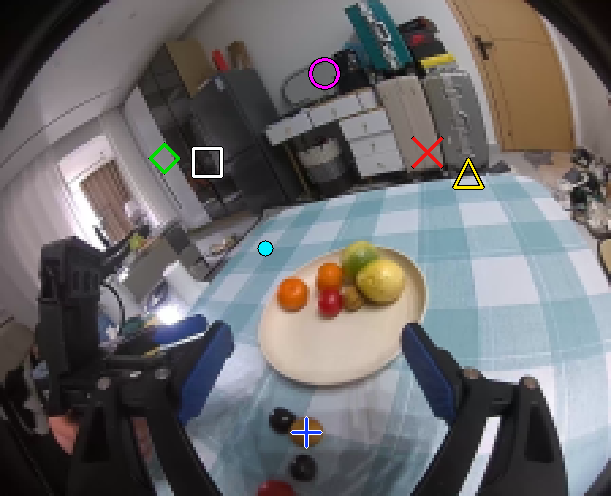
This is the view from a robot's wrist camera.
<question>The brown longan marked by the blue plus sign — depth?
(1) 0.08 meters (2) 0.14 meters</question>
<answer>(2) 0.14 meters</answer>
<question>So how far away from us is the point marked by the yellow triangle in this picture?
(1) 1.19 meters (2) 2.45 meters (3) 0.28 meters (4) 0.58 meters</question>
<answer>(1) 1.19 meters</answer>
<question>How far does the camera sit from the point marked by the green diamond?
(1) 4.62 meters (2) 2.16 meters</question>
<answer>(2) 2.16 meters</answer>
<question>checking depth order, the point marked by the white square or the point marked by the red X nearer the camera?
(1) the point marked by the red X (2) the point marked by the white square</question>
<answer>(1) the point marked by the red X</answer>
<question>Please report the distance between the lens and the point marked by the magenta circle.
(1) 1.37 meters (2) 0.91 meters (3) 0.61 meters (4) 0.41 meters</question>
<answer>(1) 1.37 meters</answer>
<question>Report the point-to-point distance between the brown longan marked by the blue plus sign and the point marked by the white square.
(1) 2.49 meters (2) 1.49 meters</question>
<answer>(1) 2.49 meters</answer>
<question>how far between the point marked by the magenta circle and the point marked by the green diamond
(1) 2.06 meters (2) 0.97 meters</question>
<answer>(1) 2.06 meters</answer>
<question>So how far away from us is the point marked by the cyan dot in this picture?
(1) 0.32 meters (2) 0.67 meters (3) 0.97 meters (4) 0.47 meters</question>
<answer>(4) 0.47 meters</answer>
